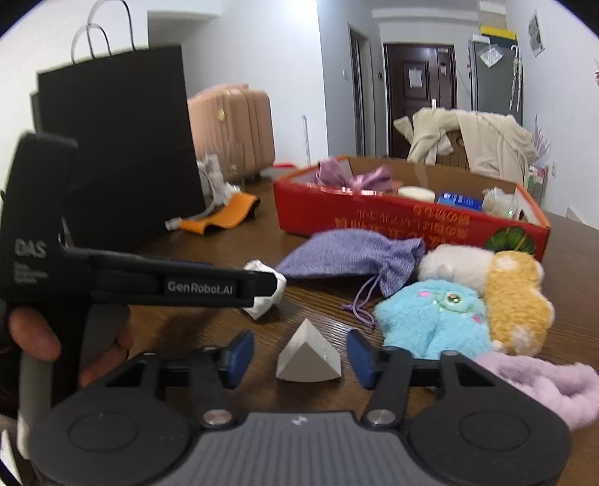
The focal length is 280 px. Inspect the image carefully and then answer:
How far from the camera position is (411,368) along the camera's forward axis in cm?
8.1

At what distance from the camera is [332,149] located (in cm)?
278.9

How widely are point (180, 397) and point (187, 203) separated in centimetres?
37.9

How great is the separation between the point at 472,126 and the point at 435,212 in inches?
36.03

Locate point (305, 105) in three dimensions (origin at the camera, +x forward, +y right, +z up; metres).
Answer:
(2.540, 0.044, 1.714)

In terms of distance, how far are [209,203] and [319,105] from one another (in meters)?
2.531

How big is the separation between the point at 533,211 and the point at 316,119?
2768 millimetres

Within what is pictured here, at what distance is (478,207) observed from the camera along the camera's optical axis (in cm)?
36.4

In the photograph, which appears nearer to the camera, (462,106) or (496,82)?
(496,82)

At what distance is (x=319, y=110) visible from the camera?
2499 millimetres

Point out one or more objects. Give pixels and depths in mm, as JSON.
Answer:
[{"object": "tall black paper bag", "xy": [120, 150], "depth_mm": 323}]

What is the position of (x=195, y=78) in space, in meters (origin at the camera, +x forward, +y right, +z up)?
(2.935, -1.444, 2.628)

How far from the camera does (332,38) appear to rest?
7.291 ft

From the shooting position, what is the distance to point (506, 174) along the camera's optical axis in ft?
2.549

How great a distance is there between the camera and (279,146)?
294.6 cm

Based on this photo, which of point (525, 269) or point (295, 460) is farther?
point (525, 269)

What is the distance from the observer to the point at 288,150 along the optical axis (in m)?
2.921

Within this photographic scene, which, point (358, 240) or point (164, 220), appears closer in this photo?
point (358, 240)
